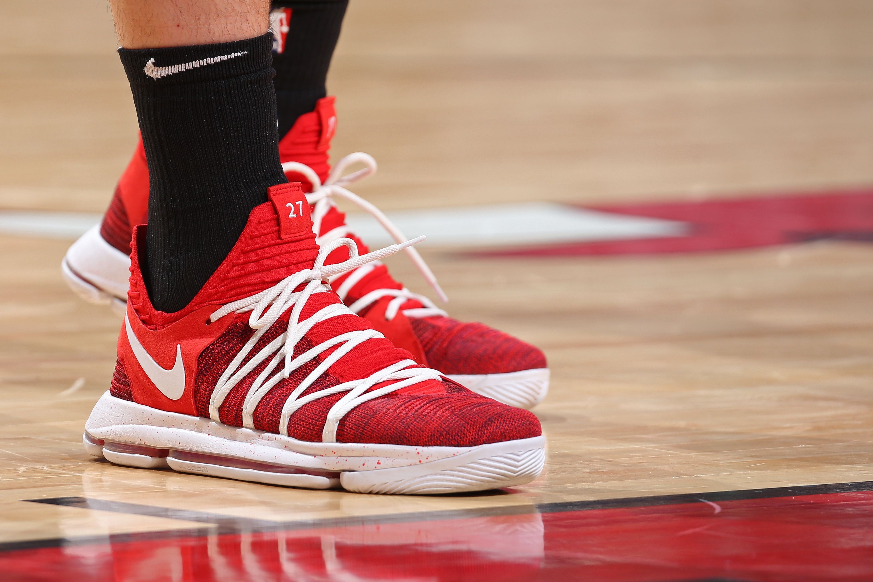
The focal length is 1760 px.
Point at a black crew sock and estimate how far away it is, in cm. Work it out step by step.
Pixel: (202, 156)
Opposite edges: (182, 307), (215, 45)
Size in the image = sqrt((215 - 182)**2 + (307 - 45)**2) = 264 px
True size ~ 18.0 cm
Distance from the camera = focal length * true size / size in the image = 1760 * 18.0 / 264 = 120.0 cm
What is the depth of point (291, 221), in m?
1.206
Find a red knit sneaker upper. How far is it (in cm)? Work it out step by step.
Pixel: (293, 352)
Opposite edges: (129, 296), (538, 432)
Size in the image = sqrt((538 - 129)**2 + (432 - 296)**2) = 431 px
True size ~ 29.2 cm
Distance from the camera = focal length * true size / size in the image = 1760 * 29.2 / 431 = 119.2 cm
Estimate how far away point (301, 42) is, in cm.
150.0
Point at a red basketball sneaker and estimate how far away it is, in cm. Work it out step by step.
Pixel: (359, 289)
Opposite edges: (118, 191), (544, 356)
Size in the image = sqrt((544 - 118)**2 + (356 - 191)**2) = 457 px
True size ~ 37.0 cm
Distance from the camera = focal length * true size / size in the image = 1760 * 37.0 / 457 = 142.5 cm
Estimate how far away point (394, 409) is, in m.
1.150
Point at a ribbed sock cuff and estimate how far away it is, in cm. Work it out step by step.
Pixel: (198, 62)
Opposite edges: (125, 69), (270, 55)
Size in the image = sqrt((270 - 125)**2 + (69 - 55)**2) = 146 px
True size ~ 9.8 cm
Distance from the camera = focal length * true size / size in the image = 1760 * 9.8 / 146 = 118.1 cm
